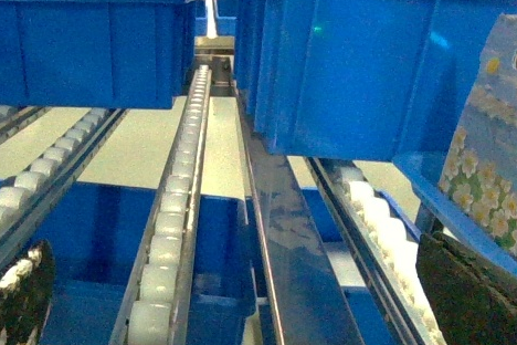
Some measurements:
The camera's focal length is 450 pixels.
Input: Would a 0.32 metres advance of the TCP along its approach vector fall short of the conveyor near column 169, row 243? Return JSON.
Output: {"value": false}
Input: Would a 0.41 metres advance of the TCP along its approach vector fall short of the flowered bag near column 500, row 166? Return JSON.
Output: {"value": false}
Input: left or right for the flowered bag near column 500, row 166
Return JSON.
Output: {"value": "right"}
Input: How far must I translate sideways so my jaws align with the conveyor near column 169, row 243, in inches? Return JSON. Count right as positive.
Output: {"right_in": -1.2}
